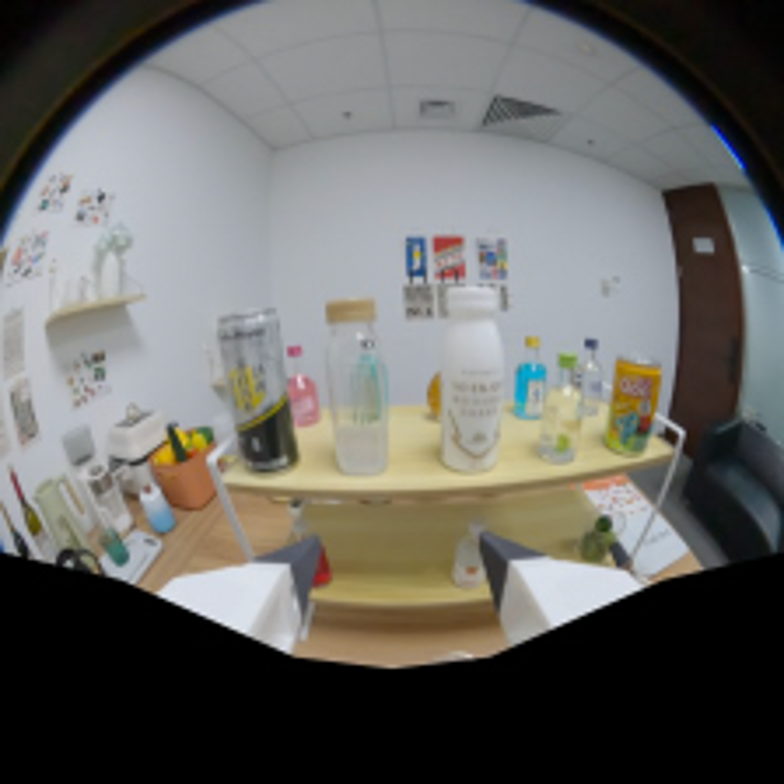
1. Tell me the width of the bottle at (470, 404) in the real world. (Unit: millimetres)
46 mm
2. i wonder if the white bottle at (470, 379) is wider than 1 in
yes
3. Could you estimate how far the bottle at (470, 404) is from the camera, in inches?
9.0 in
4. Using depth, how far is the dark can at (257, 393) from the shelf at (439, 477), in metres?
0.164 m
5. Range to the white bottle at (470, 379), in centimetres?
22.3 cm
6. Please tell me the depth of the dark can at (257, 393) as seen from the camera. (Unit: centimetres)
23.1 cm
